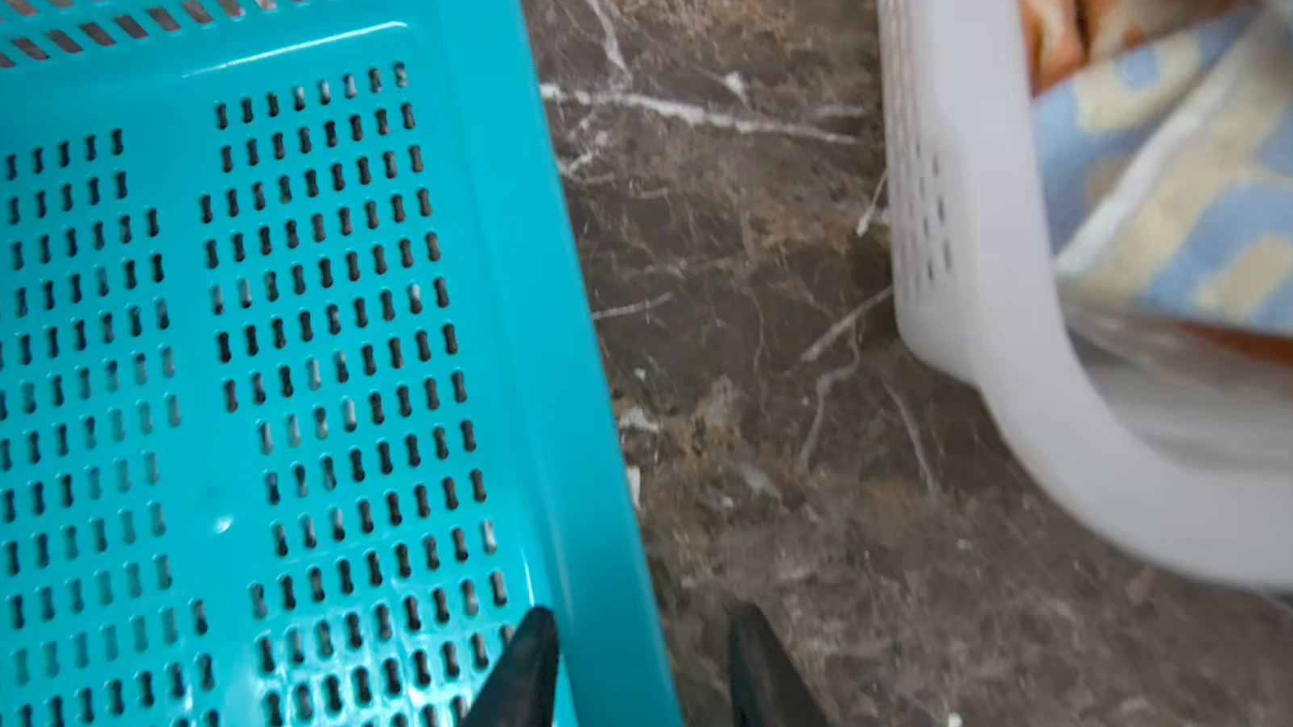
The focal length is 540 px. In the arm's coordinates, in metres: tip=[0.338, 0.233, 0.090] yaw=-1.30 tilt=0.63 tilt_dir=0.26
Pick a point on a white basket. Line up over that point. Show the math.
White basket: at (1259, 518)
Spot straight below the gripper: (636, 636)
Offset right in the image ~ 0.087 m
Offset up in the image ~ 0.022 m
Image right, in the arm's axes = (cos(yaw), sin(yaw)) = (cos(-1.30), sin(-1.30)) = (0.267, -0.964)
Image up, in the arm's axes = (-sin(yaw), cos(yaw)) = (0.964, 0.267)
Move = offset right * image right + offset up * image up = 0.087 * (0.267, -0.964) + 0.022 * (0.964, 0.267) = (0.044, -0.078) m
Goal = tip + move = (0.338, 0.233) + (0.044, -0.078) = (0.382, 0.155) m
Length of the move = sqrt(0.044**2 + (-0.078)**2) = 0.090 m
Lined up before the move (within 0.02 m)? 0.090 >= 0.02, so no
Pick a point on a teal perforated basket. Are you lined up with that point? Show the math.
Teal perforated basket: at (245, 457)
Spot straight below the gripper: (636, 636)
Offset right in the image ~ -0.121 m
Offset up in the image ~ 0.025 m
Image right, in the arm's axes = (cos(yaw), sin(yaw)) = (cos(-1.30), sin(-1.30)) = (0.267, -0.964)
Image up, in the arm's axes = (-sin(yaw), cos(yaw)) = (0.964, 0.267)
Move = offset right * image right + offset up * image up = -0.121 * (0.267, -0.964) + 0.025 * (0.964, 0.267) = (-0.008, 0.123) m
Goal = tip + move = (0.338, 0.233) + (-0.008, 0.123) = (0.330, 0.356) m
Length of the move = sqrt((-0.008)**2 + 0.123**2) = 0.123 m
Lined up (within 0.02 m)? 0.123 >= 0.02, so no
